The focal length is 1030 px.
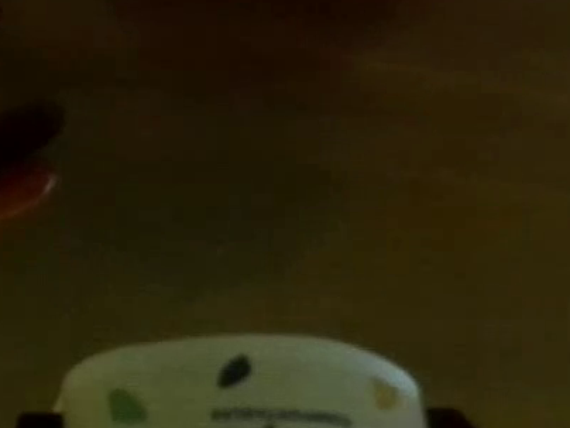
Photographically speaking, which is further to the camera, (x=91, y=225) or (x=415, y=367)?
(x=415, y=367)

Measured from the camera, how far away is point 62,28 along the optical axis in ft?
0.532

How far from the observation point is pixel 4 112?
17.7cm

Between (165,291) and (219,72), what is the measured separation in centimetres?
6.8

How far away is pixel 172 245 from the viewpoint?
0.212 meters

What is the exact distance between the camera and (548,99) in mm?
180

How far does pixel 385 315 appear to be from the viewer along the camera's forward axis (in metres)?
0.235

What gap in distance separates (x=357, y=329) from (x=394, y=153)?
61mm

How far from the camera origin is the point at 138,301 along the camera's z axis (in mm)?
230

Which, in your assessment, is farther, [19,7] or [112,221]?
[112,221]

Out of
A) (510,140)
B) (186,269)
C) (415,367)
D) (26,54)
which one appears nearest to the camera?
(26,54)

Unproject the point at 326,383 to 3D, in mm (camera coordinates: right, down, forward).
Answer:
(6, 23, 143)

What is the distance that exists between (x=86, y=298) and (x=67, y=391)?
81 millimetres

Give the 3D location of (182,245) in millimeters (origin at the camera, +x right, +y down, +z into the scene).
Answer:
(-21, 6, 212)

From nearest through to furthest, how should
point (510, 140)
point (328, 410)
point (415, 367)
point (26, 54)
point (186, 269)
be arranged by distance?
point (328, 410) → point (26, 54) → point (510, 140) → point (186, 269) → point (415, 367)

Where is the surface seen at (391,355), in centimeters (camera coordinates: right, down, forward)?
(2.4, 3.3, 25.0)

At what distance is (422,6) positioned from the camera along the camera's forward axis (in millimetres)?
162

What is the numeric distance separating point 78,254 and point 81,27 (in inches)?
2.54

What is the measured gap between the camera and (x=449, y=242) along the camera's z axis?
0.696ft

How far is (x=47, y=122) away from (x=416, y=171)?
0.066 m

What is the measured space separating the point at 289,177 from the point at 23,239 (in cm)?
5.7

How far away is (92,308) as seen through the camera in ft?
0.763
